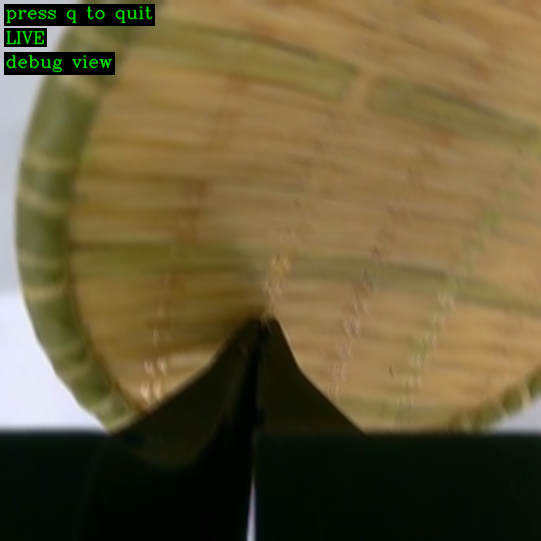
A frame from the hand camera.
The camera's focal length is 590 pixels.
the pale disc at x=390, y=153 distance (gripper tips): 5 cm
